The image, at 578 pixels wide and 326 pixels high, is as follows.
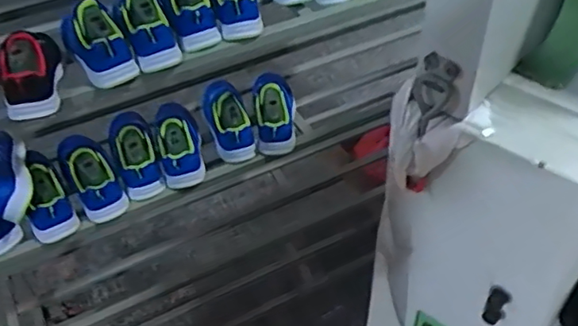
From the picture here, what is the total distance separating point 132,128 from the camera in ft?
2.970

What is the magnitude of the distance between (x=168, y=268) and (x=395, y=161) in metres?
1.164

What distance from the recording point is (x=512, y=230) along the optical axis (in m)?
0.400

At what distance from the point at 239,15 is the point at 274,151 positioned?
0.892 ft

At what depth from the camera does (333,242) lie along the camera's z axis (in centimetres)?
138.3

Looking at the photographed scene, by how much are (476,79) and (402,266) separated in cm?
19.7

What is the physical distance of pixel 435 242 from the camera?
17.62 inches

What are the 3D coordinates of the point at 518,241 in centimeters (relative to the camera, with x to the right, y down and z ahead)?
(16.2, 5.5, 40.3)

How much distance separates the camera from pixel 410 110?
15.19 inches

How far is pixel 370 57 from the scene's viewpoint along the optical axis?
3.837 feet

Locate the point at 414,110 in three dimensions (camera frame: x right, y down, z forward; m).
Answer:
(0.084, -0.035, 0.384)

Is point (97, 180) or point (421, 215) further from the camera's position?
point (97, 180)

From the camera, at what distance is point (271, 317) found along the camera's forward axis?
4.403 ft

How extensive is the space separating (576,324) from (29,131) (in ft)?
3.119

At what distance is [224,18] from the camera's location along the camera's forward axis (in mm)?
779

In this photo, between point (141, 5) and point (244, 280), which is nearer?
point (141, 5)

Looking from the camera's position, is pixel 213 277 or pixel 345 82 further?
pixel 213 277

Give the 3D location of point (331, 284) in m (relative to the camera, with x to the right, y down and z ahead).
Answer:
(0.099, 0.283, 1.339)

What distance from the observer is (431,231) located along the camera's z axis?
17.44 inches

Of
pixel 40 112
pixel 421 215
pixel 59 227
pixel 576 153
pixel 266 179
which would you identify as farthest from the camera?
pixel 266 179

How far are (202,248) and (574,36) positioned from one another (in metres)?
1.186

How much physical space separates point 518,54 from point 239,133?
592 millimetres

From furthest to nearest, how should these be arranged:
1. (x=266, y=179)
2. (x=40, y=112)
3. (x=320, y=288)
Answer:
1. (x=266, y=179)
2. (x=320, y=288)
3. (x=40, y=112)
